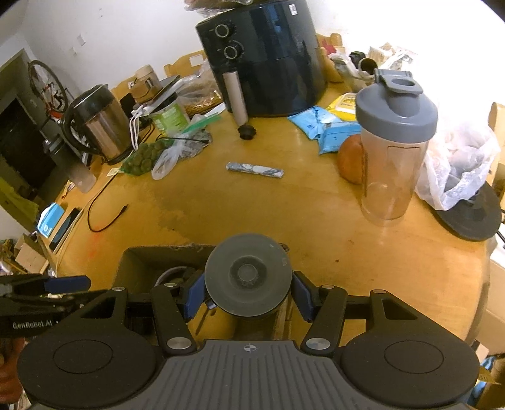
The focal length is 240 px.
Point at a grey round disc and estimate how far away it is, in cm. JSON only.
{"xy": [248, 269], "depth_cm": 13.0}
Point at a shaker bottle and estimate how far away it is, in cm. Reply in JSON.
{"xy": [60, 153], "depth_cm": 52.1}
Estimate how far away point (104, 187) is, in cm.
60.3
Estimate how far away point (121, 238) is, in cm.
44.2
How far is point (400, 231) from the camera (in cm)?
27.8
